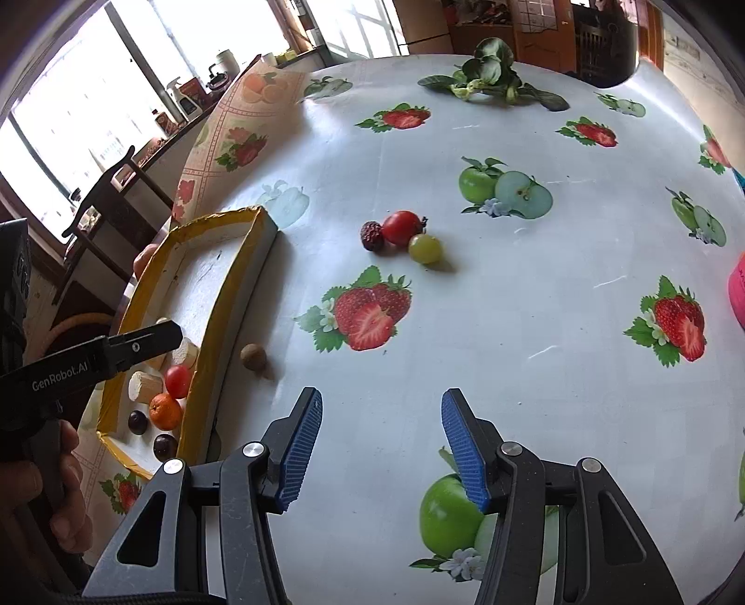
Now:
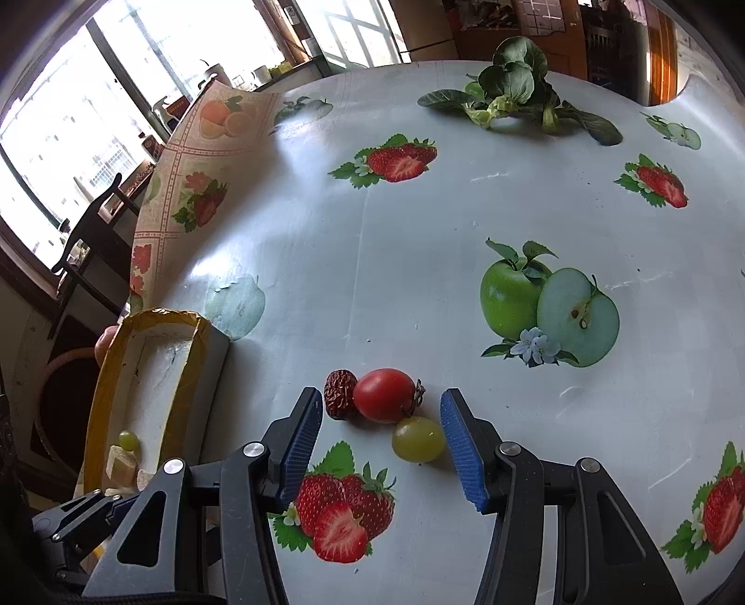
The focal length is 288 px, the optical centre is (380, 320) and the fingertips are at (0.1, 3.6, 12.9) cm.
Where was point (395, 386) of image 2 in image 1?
[408, 218]
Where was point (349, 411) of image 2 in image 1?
[377, 242]
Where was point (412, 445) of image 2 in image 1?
[421, 248]
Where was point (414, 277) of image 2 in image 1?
[416, 177]
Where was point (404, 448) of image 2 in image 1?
[416, 251]
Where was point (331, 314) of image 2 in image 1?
[360, 201]
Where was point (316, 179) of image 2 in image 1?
[345, 129]
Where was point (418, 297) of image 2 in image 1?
[420, 187]
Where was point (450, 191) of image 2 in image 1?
[439, 134]
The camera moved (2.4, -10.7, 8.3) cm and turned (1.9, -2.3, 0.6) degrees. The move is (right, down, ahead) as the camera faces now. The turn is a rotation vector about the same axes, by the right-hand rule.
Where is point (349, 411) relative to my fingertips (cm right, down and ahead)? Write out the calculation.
In image 1: (377, 242)
Lens distortion: small
Without the rotation = (377, 242) rotated by (-1.9, 2.3, -0.6) degrees = (388, 252)
Parallax in y = 252 - 411 = -159 px
Pixels from centre = 252 - 320 = -68 px
Depth = (focal length * move down - pixels from centre * move ahead) / parallax = (288 * (-10.7) - (-68) * 8.3) / (-159) = (-3081.6 - (-564.4)) / (-159) = -2517.2 / (-159) = 15.8 cm
Right of the camera: about -1.8 cm
Down from the camera: about 5.2 cm
From the fingertips = (right, down, depth) - fingertips = (-1.8, 5.2, 15.8) - (0.1, 3.6, 12.9) = (-1.9, 1.6, 2.9) cm
If I closed now, would that point be between the fingertips? no
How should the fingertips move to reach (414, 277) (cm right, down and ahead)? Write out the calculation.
In image 1: (416, 177)
Lens distortion: too large to triangulate
Depth: about 17.9 cm
Right of the camera = (x - centre x) * depth / focal length = (414 - 380) * 17.9 / 288 = 2.1 cm
Down from the camera = (y - centre y) * depth / focal length = (277 - 320) * 17.9 / 288 = -2.7 cm
From the fingertips = (right, down, depth) - fingertips = (2.1, -2.7, 17.9) - (0.1, 3.6, 12.9) = (2.0, -6.3, 5.0) cm
If I closed now, would that point be between the fingertips? no
